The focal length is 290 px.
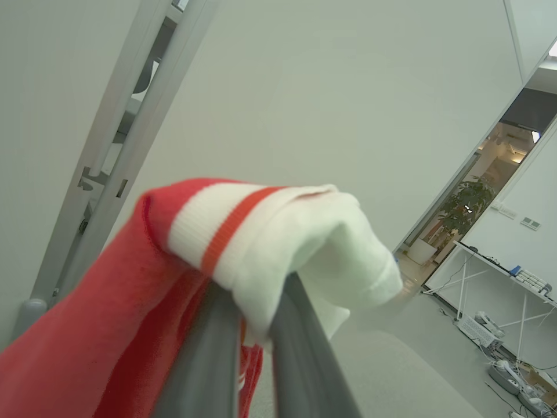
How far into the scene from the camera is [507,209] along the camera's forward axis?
325.4 cm

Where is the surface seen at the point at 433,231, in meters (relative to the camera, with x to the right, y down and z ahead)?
(2.271, 0.332, 4.444)

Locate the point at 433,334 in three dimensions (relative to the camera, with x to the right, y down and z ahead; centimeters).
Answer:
(130.9, 107.0, 254.0)

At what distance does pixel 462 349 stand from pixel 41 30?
328.5cm

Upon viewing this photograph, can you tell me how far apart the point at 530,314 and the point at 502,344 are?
0.38 metres

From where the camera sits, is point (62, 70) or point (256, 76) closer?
point (62, 70)

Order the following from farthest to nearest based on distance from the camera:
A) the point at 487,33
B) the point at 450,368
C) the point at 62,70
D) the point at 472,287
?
1. the point at 472,287
2. the point at 450,368
3. the point at 487,33
4. the point at 62,70

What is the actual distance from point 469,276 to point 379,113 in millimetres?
3380

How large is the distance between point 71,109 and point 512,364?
11.273 feet

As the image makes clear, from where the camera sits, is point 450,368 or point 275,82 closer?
point 275,82

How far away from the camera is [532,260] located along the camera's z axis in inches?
116.38

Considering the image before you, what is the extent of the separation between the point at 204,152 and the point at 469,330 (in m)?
3.40

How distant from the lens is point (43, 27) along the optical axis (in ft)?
0.96

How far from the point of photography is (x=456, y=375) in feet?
6.76

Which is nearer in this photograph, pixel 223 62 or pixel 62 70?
pixel 62 70

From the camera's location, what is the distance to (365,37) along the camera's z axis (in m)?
0.55

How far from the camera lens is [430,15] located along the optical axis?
606 millimetres

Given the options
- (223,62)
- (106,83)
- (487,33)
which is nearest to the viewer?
(106,83)

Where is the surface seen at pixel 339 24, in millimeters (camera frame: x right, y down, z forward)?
(107, -323, 504)

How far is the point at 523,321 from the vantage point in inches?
112.92

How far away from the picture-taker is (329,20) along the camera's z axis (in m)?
0.49

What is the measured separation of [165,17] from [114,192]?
0.901 feet

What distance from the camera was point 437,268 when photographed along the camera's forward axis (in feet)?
11.84
